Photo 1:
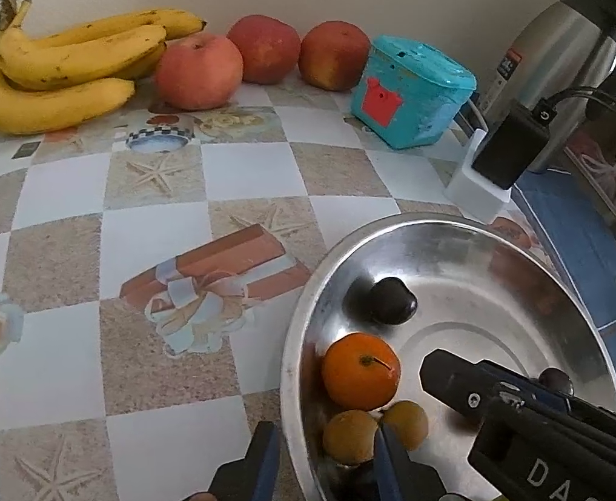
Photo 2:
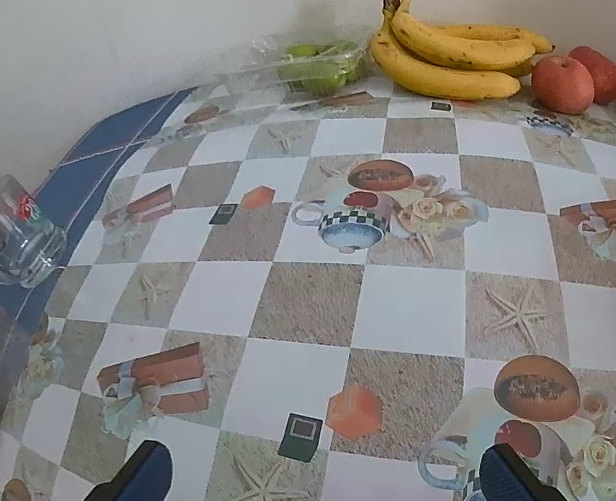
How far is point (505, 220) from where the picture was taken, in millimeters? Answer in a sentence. Measured from the camera, point (505, 220) is 247 mm away.
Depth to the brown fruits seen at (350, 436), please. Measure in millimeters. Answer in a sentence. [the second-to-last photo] Measured from the camera, the brown fruits seen at (350, 436) is 141 mm away.
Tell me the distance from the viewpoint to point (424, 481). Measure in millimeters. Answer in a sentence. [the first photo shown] The z-distance from the camera to point (424, 481) is 78 mm.
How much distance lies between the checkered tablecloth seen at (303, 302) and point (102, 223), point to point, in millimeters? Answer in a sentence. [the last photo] The distance of the checkered tablecloth seen at (303, 302) from point (102, 223) is about 275 mm.
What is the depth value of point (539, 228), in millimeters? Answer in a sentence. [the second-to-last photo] Along the camera's viewing axis, point (539, 228) is 320 mm out.
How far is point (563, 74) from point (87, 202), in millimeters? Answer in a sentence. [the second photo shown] Going straight from point (563, 74) to point (87, 202) covers 576 mm.
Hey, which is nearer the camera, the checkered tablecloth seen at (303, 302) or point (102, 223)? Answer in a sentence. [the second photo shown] Comparing the checkered tablecloth seen at (303, 302) with point (102, 223), the nearer to the camera is the checkered tablecloth seen at (303, 302).
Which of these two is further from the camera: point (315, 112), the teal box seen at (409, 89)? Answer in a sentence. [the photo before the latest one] As for point (315, 112) and the teal box seen at (409, 89), the farther away is point (315, 112).
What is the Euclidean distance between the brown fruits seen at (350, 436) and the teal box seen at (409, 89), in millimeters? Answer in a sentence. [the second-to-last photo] As the crow flies, the brown fruits seen at (350, 436) to the teal box seen at (409, 89) is 261 mm.
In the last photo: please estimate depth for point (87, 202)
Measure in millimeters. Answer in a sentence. The range from the camera to point (87, 202) is 427 mm.
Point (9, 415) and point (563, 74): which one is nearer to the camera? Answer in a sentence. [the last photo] Looking at point (9, 415) and point (563, 74), what sits nearer the lens is point (9, 415).
